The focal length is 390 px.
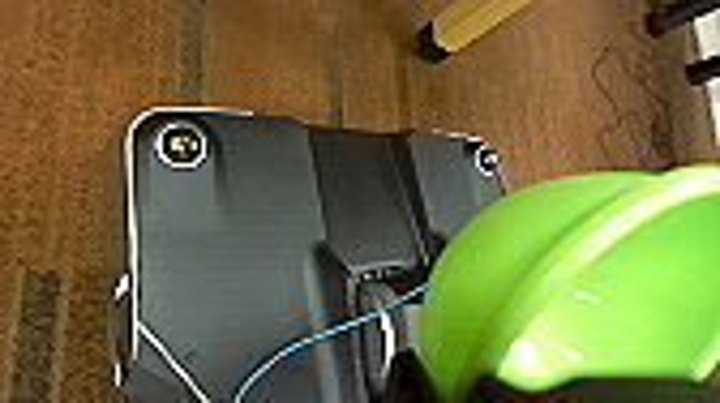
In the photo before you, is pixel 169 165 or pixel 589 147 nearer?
pixel 169 165

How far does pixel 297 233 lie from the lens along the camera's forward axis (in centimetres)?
51.0

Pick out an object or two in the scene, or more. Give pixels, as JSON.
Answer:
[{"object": "lime-green bowl", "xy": [580, 285]}]

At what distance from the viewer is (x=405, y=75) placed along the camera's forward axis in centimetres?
106.0

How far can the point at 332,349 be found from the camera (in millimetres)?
473

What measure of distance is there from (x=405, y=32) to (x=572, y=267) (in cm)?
109.3

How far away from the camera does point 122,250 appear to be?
0.436 m

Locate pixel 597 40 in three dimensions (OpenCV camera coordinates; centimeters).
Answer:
(102.9, -69.7, 167.9)

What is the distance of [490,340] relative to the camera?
0.110 m

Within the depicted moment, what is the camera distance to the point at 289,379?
458 millimetres

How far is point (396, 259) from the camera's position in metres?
0.625

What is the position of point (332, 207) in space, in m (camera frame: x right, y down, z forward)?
(-0.042, 0.009, 0.587)

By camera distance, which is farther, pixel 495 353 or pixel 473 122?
pixel 473 122

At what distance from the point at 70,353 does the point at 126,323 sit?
0.314 meters

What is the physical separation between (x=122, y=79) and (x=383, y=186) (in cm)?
51.7

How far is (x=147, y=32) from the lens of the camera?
0.747m

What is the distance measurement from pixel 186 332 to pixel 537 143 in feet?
4.095

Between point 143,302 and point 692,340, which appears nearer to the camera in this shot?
point 692,340
